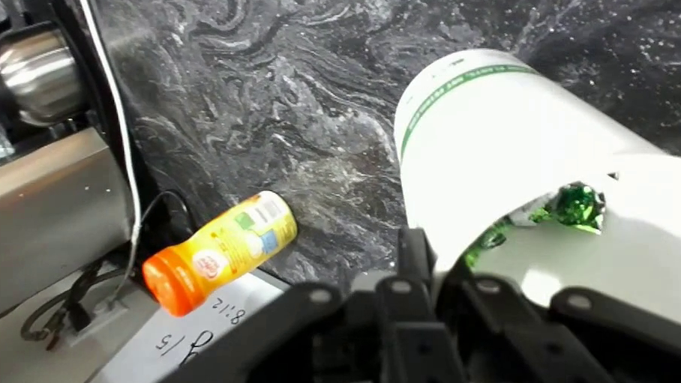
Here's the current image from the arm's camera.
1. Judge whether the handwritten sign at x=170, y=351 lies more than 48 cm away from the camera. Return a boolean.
true
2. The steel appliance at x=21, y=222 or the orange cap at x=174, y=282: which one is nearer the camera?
the orange cap
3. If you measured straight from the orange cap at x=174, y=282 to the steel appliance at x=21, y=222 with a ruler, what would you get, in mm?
397 mm
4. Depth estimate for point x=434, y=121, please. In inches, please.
7.4 in
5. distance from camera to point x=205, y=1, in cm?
54.9 cm
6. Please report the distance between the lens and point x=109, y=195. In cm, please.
87.3 cm
